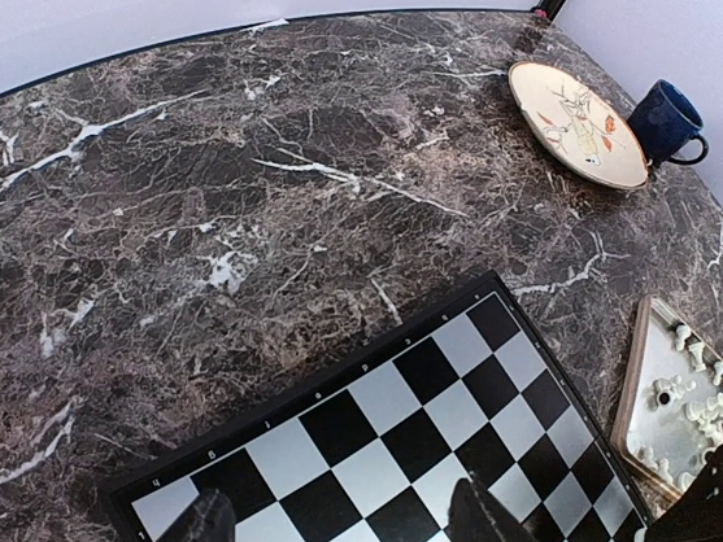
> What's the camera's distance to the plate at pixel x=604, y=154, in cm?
I'd say 45.6 cm.
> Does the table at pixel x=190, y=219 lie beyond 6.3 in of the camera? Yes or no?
Yes.
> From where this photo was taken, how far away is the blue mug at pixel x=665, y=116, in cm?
About 46.6 cm.
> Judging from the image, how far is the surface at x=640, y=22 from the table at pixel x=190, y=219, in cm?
They're about 79.6 cm apart.
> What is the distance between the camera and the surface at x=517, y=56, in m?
Its depth is about 0.530 m.
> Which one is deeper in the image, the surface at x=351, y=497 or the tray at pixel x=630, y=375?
The tray at pixel x=630, y=375 is farther.
